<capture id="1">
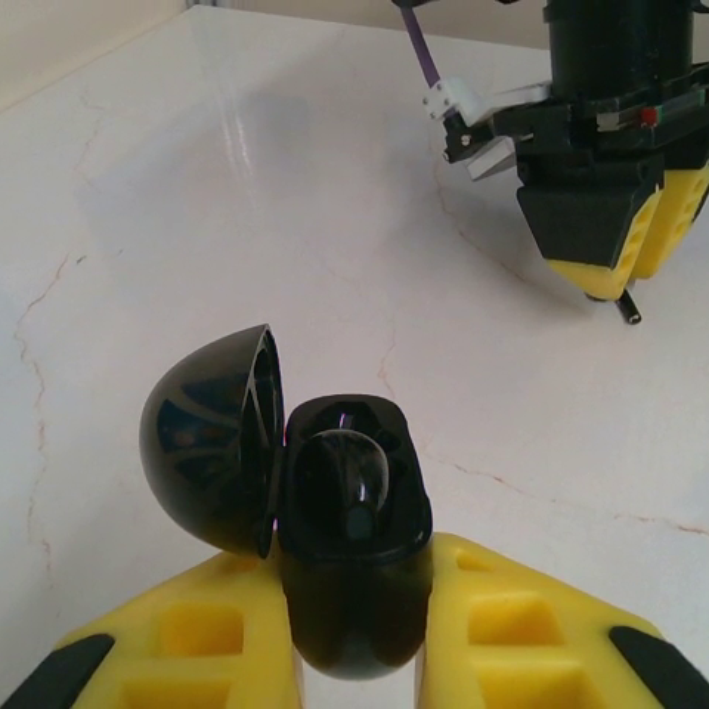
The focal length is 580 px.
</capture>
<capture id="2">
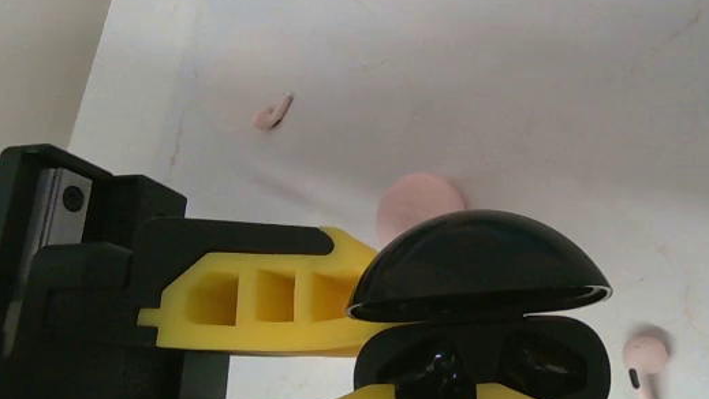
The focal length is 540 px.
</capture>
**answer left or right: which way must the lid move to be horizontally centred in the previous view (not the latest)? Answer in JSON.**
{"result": "right"}

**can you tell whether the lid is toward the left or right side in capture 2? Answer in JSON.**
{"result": "right"}

